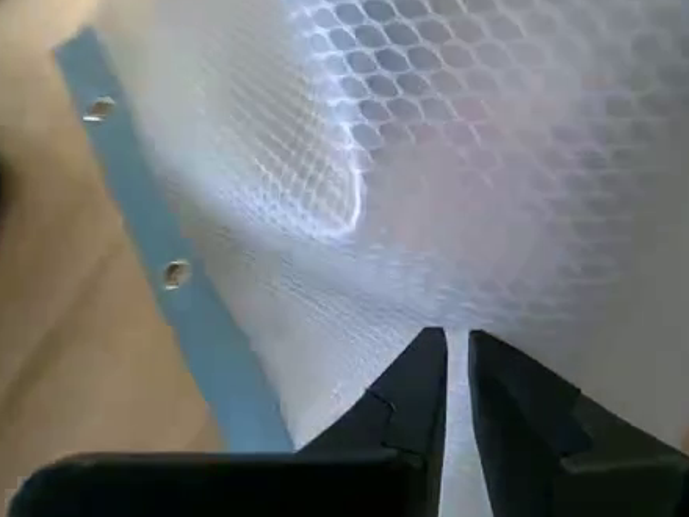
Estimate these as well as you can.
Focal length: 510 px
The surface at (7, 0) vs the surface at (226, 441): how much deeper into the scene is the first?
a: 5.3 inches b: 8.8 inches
a: 5.3 inches
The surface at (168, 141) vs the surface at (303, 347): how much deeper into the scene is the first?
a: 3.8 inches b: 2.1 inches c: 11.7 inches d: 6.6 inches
b: 2.1 inches
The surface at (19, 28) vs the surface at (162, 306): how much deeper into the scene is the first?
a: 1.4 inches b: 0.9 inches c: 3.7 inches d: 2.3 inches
c: 3.7 inches
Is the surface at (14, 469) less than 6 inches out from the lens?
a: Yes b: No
b: No
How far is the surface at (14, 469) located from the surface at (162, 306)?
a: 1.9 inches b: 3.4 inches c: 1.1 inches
b: 3.4 inches
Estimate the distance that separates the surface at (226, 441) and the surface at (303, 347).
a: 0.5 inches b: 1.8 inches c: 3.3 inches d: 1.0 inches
b: 1.8 inches
